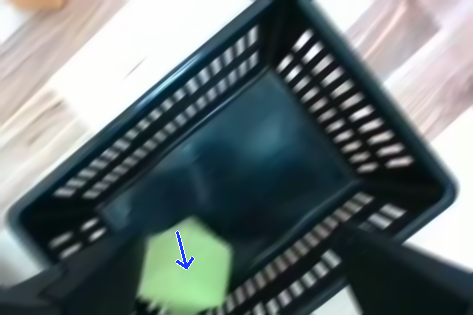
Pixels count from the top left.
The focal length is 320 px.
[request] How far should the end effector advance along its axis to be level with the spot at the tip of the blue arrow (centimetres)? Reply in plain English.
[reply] The spot at the tip of the blue arrow: 2.1 cm.
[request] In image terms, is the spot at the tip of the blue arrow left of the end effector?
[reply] Yep.
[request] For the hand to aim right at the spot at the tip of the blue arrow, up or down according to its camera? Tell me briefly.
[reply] Direction: down.
